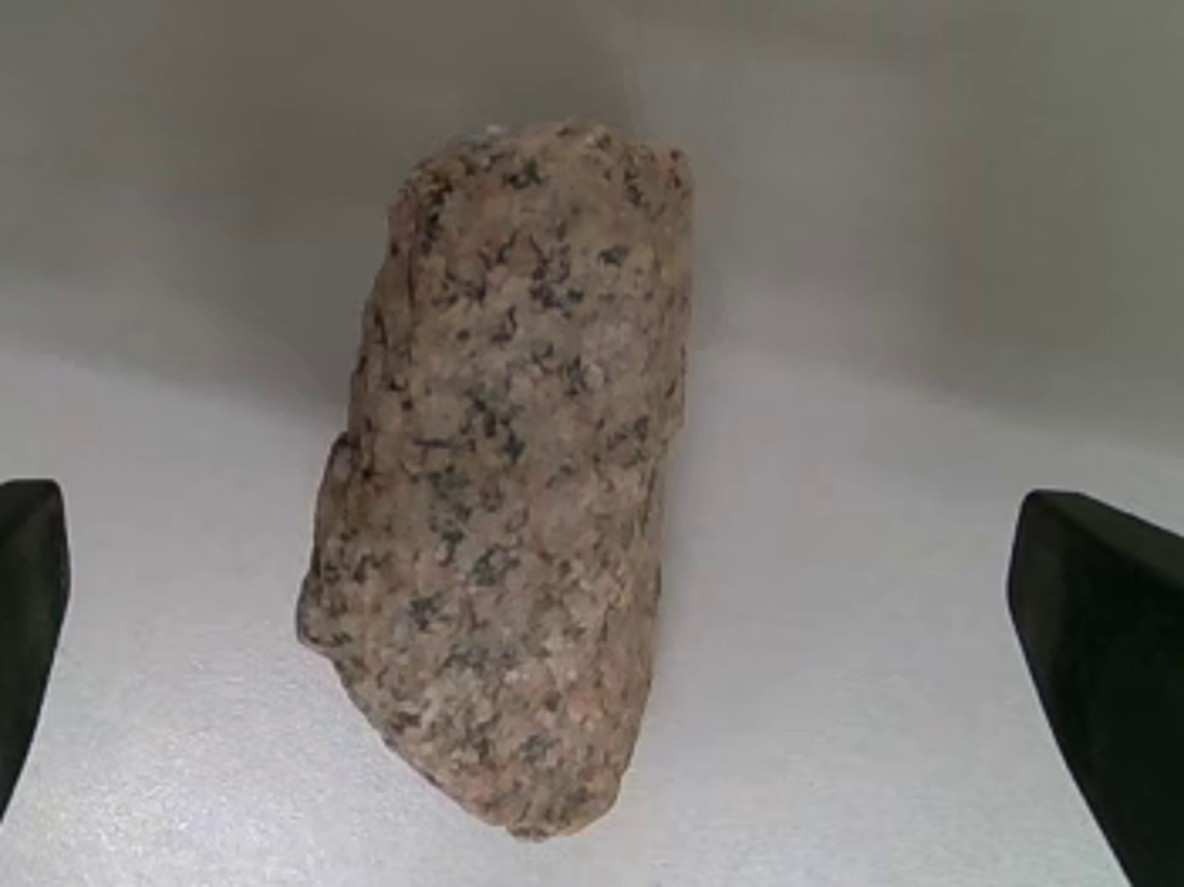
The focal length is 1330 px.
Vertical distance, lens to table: 14.1cm
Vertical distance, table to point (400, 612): 3.8cm
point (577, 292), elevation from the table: 3.4cm
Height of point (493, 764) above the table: 2.9cm
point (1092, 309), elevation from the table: 0.0cm
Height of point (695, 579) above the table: 0.0cm
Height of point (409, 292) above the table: 3.6cm
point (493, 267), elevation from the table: 3.7cm
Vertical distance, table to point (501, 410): 3.5cm
